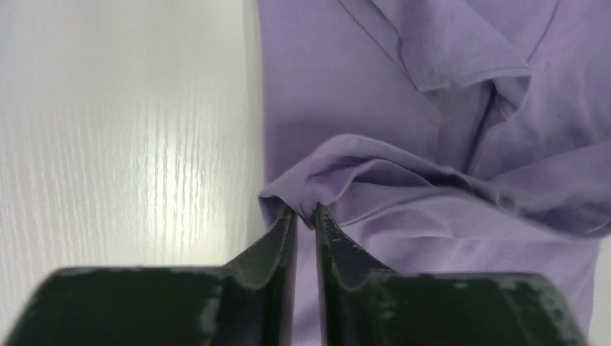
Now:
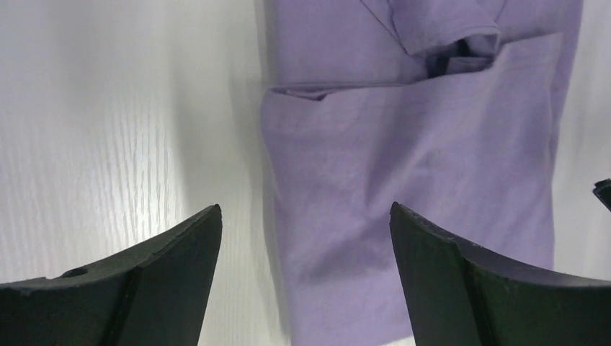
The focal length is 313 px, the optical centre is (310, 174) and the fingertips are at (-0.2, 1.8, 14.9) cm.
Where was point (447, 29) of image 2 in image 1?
[461, 70]
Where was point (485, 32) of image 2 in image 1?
[512, 74]
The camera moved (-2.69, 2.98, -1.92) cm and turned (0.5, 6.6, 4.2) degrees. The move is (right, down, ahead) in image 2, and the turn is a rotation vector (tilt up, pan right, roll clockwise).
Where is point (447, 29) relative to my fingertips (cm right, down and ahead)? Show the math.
In image 1: (461, 70)
Lens distortion: small
Corrected for the turn = (461, 70) rotated by (-0.5, -6.6, -4.2) degrees = (411, 69)
Shift in y = 69 - 29 = 40 px
Pixels from centre = 69 - 174 = -105 px
Depth = (focal length * move down - pixels from centre * move ahead) / shift = (313 * 2.98 - (-105) * (-1.92)) / 40 = (932.74 - 201.6) / 40 = 731.14 / 40 = 18.3 cm
Right of the camera ~ 8.1 cm
Down from the camera ~ -8.6 cm
Offset = (right, down, depth) - fingertips = (8.1, -8.6, 18.3) - (-0.2, 1.8, 14.9) = (8.3, -10.4, 3.4) cm
Between the fingers? no
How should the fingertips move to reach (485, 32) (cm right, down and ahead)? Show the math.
In image 1: (512, 74)
Lens distortion: small
Corrected for the turn = (512, 74) rotated by (-0.5, -6.6, -4.2) degrees = (457, 71)
Shift in y = 71 - 32 = 39 px
Pixels from centre = 71 - 174 = -103 px
Depth = (focal length * move down - pixels from centre * move ahead) / shift = (313 * 2.98 - (-103) * (-1.92)) / 39 = (932.74 - 197.76) / 39 = 734.98 / 39 = 18.8 cm
Right of the camera ~ 10.6 cm
Down from the camera ~ -8.7 cm
Offset = (right, down, depth) - fingertips = (10.6, -8.7, 18.8) - (-0.2, 1.8, 14.9) = (10.8, -10.5, 3.9) cm
Between the fingers? no
